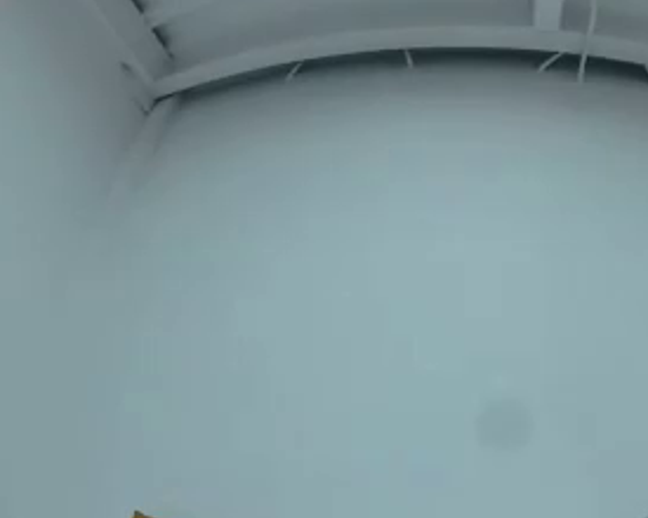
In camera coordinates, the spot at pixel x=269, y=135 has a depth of 164.3 cm.
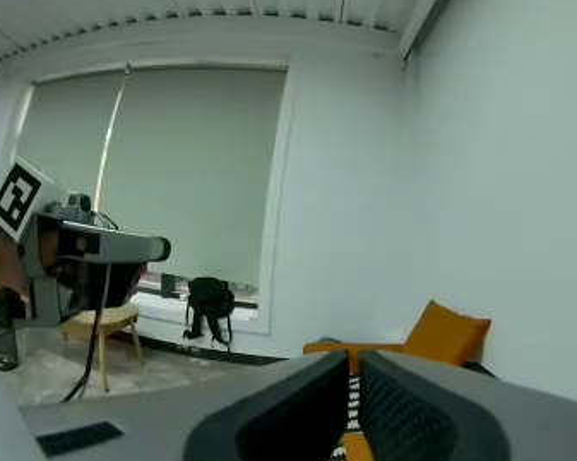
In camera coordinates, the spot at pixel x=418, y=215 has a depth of 146.1 cm.
